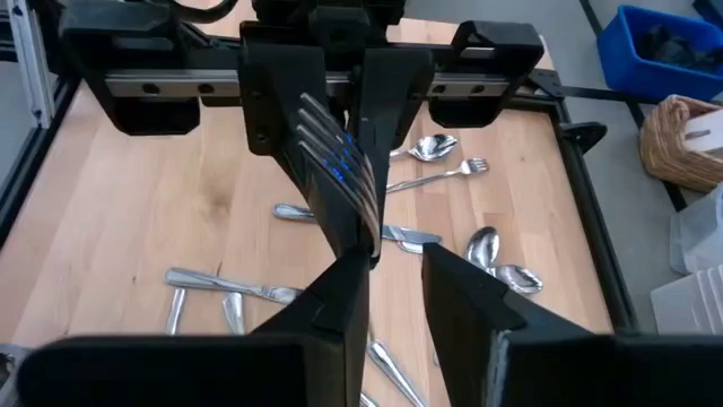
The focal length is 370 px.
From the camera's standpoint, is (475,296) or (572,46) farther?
(572,46)

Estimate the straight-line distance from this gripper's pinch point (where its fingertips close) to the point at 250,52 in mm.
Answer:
87

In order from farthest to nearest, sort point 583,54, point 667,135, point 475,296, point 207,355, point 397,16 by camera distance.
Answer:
1. point 583,54
2. point 667,135
3. point 397,16
4. point 475,296
5. point 207,355

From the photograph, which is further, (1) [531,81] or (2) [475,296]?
(1) [531,81]

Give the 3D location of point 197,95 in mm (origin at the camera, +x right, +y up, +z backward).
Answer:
(-67, 44, -150)

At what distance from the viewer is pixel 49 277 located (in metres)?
0.393

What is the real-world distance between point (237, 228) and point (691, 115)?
205.6cm

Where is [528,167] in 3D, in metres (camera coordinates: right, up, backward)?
(0.251, 0.053, -0.551)

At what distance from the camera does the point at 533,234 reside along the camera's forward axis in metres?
0.499

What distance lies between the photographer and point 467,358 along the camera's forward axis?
0.074 meters

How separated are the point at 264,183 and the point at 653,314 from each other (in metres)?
1.596

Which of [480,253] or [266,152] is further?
[480,253]

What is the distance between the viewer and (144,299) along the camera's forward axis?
1.299ft

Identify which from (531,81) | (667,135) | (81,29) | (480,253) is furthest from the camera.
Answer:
(667,135)

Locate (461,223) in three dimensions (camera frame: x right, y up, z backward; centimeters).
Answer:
(13.5, -2.7, -49.3)

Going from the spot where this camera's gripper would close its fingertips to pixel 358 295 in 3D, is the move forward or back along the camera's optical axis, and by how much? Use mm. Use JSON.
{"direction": "back", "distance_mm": 34}

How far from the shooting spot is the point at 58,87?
1.621 ft

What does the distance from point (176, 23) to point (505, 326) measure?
142mm

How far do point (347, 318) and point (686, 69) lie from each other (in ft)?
8.029

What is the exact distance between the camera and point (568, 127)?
0.565 meters

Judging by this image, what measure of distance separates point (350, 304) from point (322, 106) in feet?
0.284

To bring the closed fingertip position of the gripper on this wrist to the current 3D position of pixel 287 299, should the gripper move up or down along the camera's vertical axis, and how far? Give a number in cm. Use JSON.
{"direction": "down", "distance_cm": 8.9}

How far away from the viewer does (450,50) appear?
6.49 inches

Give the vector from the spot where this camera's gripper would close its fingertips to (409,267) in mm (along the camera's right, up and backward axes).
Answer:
(50, -61, -346)

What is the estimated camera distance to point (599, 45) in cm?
211.0

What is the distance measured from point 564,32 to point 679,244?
134.7 cm

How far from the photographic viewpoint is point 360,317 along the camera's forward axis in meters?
0.081
